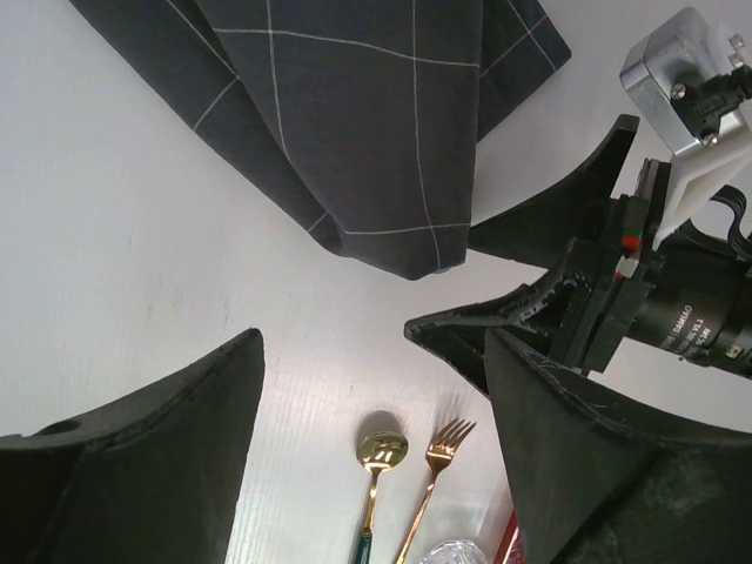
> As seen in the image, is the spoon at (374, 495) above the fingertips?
no
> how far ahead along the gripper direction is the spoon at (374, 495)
2.3 centimeters
